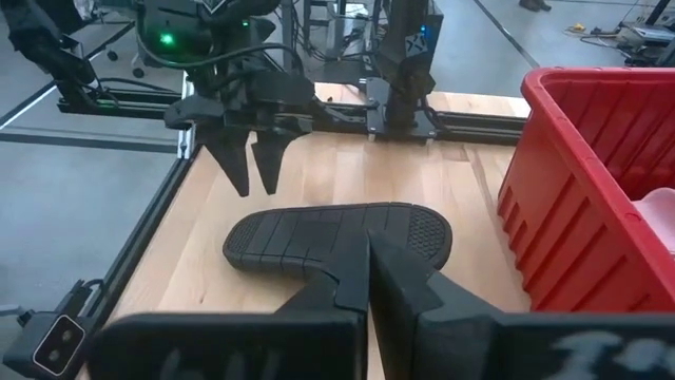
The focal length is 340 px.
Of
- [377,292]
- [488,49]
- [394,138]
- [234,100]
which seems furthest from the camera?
[488,49]

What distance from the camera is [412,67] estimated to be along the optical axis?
547 millimetres

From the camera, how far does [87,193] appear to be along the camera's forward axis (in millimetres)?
1669

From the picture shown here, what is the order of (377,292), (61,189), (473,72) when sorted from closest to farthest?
(377,292), (61,189), (473,72)

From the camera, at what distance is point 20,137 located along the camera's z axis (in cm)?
196.6

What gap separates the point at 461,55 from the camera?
3131mm

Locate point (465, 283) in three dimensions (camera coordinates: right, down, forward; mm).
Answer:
(163, 120, 429)

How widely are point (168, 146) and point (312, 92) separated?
185.4cm

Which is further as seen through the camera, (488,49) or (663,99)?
(488,49)

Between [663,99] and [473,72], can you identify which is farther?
[473,72]

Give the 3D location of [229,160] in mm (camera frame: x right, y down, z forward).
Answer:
(-121, -31, 382)

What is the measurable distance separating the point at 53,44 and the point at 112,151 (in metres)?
1.604

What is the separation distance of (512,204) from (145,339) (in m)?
0.505

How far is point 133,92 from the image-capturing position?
2.247 ft

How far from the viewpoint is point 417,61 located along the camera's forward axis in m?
0.543

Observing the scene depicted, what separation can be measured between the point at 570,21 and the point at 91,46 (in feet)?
16.562

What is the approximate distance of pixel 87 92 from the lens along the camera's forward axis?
641 mm

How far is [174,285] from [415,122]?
481mm

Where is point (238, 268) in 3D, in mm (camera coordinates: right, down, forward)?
(-119, 97, 413)

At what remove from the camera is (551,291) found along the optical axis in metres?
0.359

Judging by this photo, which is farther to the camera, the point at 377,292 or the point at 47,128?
the point at 47,128

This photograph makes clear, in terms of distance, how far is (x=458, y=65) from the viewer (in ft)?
9.711

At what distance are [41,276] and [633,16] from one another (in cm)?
551.3
